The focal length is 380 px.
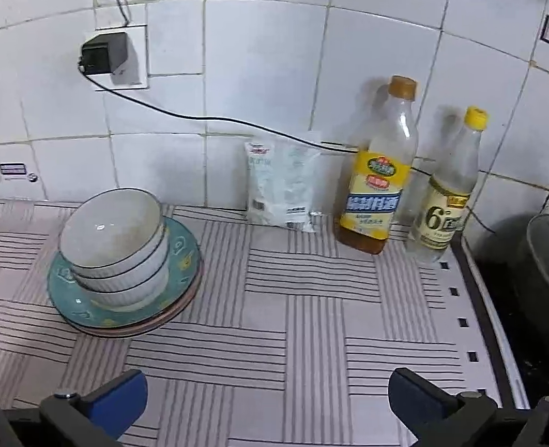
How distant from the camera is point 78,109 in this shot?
1.628ft

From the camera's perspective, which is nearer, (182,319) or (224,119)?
(182,319)

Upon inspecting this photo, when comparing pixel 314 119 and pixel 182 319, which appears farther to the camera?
pixel 314 119

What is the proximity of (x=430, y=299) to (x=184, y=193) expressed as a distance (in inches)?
16.28

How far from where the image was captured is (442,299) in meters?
0.518

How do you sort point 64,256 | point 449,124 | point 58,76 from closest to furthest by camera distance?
point 64,256 < point 58,76 < point 449,124

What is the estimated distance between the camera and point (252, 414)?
376 millimetres

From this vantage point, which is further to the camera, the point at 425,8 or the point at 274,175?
the point at 274,175

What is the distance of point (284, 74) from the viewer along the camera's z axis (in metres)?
0.474

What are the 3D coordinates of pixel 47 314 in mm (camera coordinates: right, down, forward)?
(-308, 112, 444)

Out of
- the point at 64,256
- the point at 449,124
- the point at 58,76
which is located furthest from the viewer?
the point at 449,124

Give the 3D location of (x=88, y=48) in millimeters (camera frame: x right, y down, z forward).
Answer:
(-210, -210, 373)

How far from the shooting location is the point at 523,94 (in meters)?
0.457

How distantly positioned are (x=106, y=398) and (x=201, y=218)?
0.508 metres

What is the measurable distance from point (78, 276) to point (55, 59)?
312mm

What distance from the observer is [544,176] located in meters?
0.554

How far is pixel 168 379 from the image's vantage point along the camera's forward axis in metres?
0.397

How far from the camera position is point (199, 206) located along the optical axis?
0.615 metres

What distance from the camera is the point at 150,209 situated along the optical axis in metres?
0.398

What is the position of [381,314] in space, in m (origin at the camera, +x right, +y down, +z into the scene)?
(0.144, 0.118, 0.488)

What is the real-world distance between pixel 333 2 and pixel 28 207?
58.9cm

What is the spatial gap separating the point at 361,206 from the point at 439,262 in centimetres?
17.2

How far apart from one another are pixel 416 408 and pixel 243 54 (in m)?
0.455
